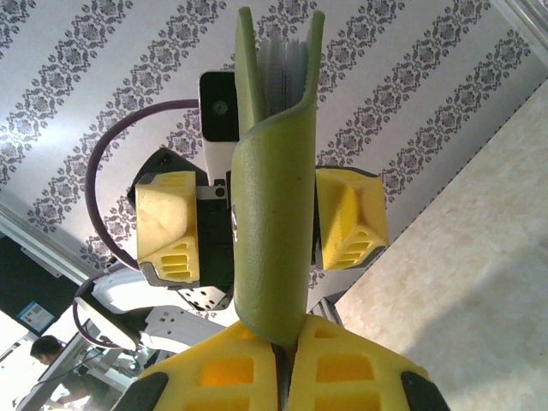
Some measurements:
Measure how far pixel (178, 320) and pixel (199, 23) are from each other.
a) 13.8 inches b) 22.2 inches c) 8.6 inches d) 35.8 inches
b

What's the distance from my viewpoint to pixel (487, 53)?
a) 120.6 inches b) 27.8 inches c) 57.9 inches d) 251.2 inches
b

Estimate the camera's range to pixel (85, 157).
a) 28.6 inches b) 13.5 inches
a

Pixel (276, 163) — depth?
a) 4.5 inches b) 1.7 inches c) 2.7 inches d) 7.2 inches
c

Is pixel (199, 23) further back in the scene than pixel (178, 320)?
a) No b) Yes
b

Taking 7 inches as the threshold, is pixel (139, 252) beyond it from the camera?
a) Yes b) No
b

